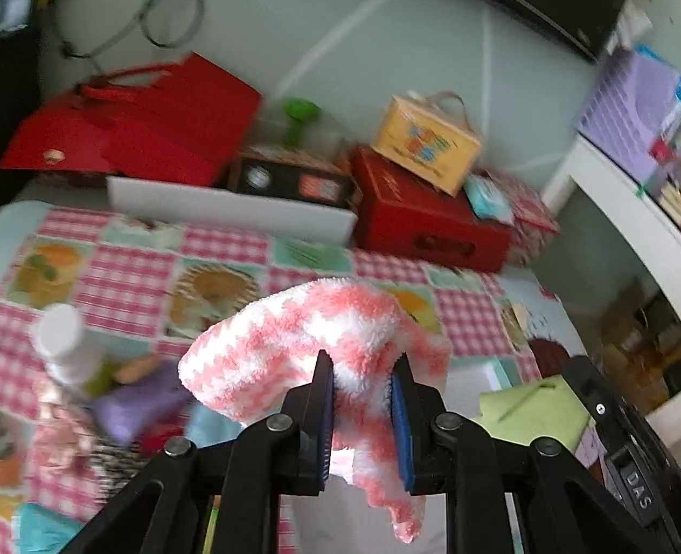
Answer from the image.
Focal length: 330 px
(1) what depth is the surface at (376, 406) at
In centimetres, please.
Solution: Around 10.8 cm.
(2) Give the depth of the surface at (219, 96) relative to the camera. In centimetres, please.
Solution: Around 51.7 cm.
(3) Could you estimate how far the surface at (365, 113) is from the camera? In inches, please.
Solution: Around 27.3 in.
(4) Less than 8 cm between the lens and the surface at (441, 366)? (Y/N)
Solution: N.
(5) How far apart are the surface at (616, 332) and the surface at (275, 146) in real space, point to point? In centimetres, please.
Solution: Around 178.8 cm.
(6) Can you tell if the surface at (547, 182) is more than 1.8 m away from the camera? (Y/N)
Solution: N.
